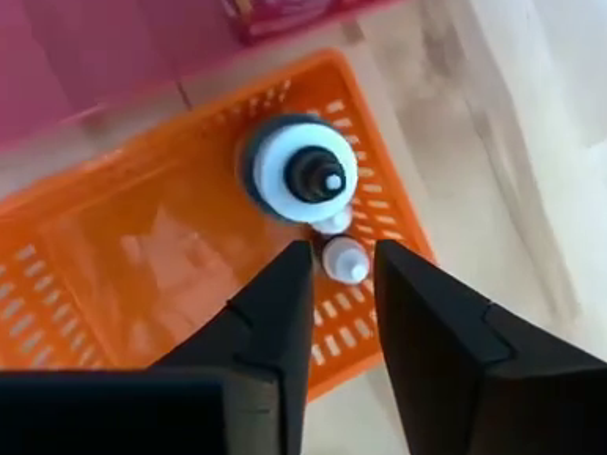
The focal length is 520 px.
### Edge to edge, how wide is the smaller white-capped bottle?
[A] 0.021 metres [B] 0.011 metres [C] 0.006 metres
A

